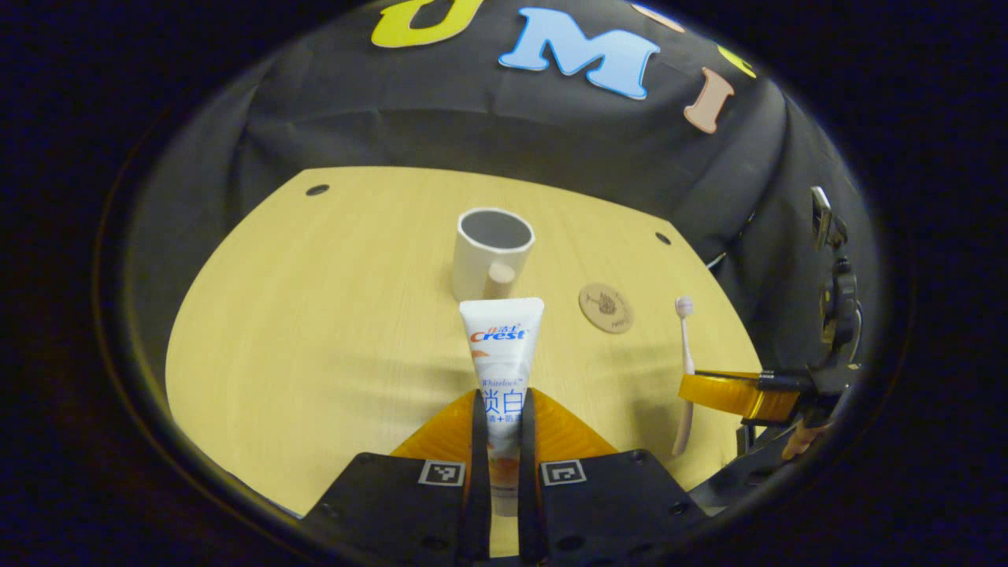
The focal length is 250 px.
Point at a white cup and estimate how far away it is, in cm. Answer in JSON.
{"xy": [494, 237], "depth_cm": 30.0}
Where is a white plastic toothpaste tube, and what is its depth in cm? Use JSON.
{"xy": [502, 320], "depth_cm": 12.4}
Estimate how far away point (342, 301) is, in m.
0.265
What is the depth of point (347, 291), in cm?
27.6
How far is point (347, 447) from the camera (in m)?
0.156
